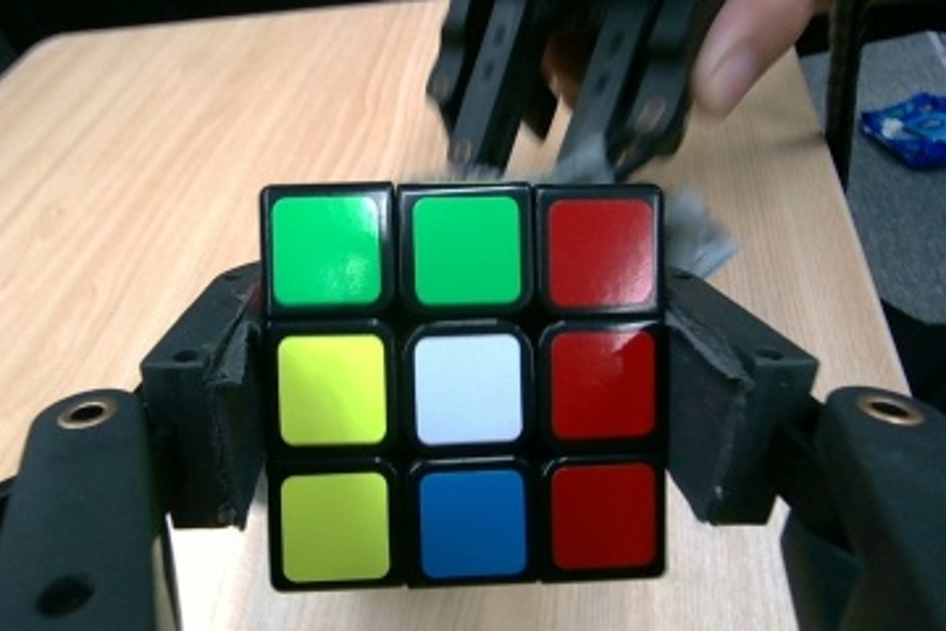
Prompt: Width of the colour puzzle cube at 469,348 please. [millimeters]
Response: Edge to edge, the colour puzzle cube at 469,348 spans 59 millimeters.

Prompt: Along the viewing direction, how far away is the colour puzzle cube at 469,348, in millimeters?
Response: The colour puzzle cube at 469,348 lies at roughly 86 millimeters from the camera.

